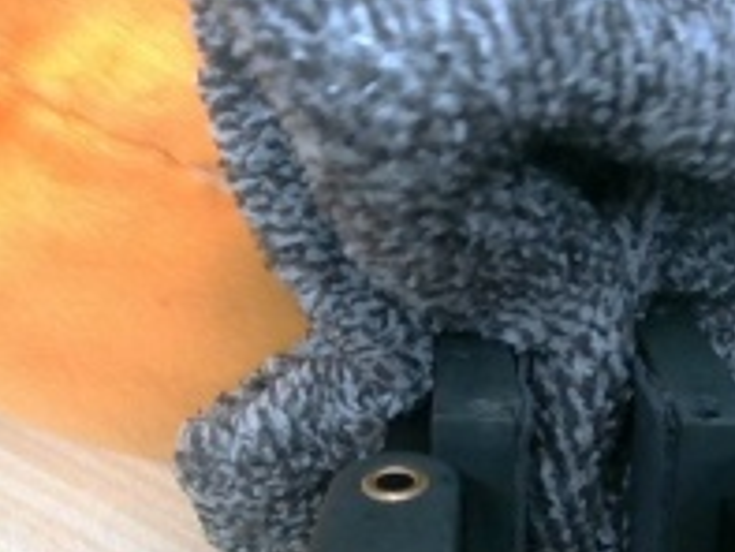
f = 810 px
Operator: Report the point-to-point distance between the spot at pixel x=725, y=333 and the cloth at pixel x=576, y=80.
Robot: Approx. 4.2 cm.
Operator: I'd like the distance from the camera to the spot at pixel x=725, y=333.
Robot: Approx. 9.1 cm.
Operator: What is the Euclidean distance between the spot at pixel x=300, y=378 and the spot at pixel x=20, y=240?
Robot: Approx. 4.0 cm.
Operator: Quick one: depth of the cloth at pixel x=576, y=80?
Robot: Approx. 6.8 cm.
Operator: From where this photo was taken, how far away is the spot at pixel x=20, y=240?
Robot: Approx. 10.1 cm.
